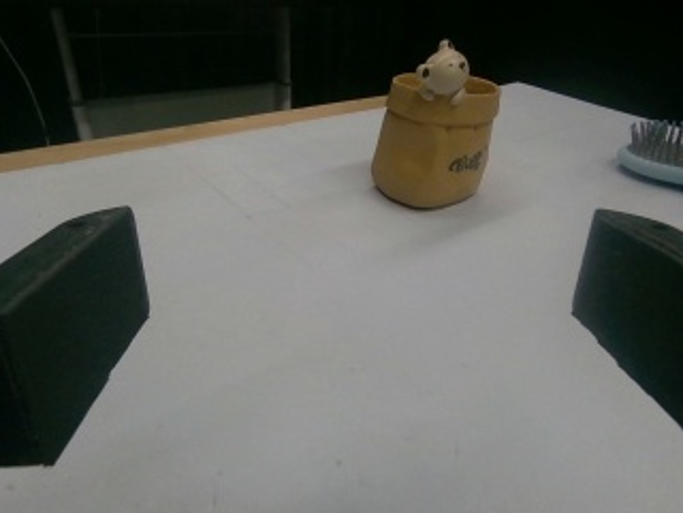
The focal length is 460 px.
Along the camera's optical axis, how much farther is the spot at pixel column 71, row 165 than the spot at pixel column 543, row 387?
about 16 cm
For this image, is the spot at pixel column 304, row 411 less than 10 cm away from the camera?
no
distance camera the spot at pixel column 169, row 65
about 160 cm
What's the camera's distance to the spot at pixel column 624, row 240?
about 8 cm
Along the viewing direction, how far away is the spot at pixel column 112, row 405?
about 17 cm
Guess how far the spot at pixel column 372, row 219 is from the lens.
about 31 cm
